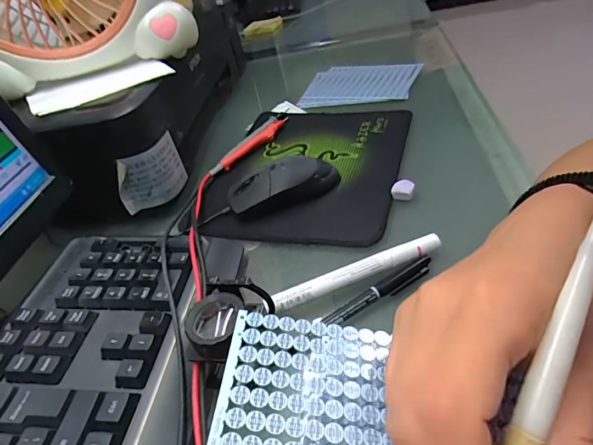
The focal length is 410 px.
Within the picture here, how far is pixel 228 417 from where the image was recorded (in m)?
0.172

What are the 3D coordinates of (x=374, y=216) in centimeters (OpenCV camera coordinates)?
(6.9, -0.5, 36.7)

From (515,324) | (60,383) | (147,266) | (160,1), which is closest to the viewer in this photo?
(515,324)

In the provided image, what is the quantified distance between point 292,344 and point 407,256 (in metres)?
0.141

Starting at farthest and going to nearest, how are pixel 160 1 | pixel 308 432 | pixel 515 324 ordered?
pixel 160 1 > pixel 308 432 > pixel 515 324

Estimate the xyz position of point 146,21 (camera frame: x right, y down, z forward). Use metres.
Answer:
(-0.155, -0.208, 0.427)

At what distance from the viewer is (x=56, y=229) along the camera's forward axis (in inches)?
18.16

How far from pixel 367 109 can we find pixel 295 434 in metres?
0.446

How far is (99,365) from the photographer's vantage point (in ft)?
0.894

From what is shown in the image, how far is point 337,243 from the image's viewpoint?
354 millimetres

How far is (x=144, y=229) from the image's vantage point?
45.4cm

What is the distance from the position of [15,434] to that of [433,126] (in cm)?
46.4

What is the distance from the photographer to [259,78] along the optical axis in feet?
3.541

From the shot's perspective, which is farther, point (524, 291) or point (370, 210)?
point (370, 210)

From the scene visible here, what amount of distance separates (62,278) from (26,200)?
0.075 metres

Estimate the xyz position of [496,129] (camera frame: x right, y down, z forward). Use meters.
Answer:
(0.209, -0.097, 0.431)

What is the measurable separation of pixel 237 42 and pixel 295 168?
447 millimetres

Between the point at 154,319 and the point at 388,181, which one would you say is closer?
the point at 154,319

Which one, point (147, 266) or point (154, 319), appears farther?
point (147, 266)

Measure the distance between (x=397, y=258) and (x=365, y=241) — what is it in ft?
0.143

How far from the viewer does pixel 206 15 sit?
65.5 centimetres

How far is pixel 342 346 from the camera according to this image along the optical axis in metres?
0.207

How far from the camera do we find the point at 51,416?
0.786ft
